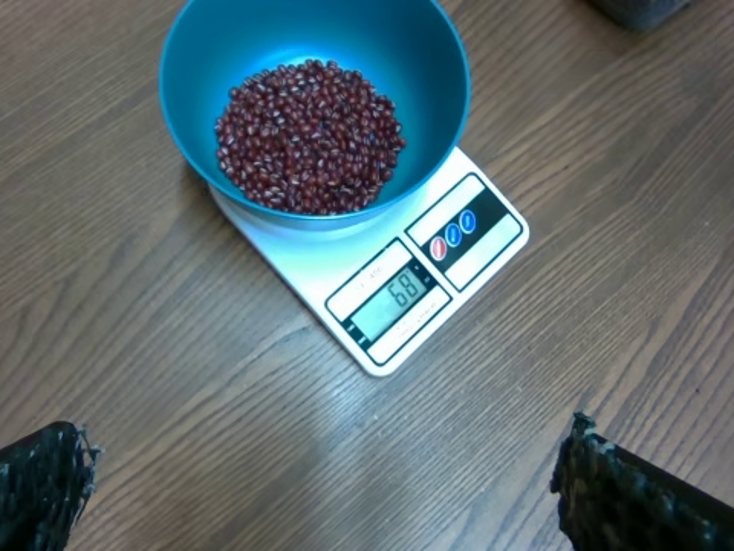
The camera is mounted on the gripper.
| the bowl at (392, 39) above/below tool axis (wrist cam) | 7.0 cm up |
| forward reach from the fingertips to the bowl | 27.9 cm |
| end effector lateral offset to the scale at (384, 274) | 3.7 cm to the right |
| sideways alignment to the bowl | 4.1 cm to the right |
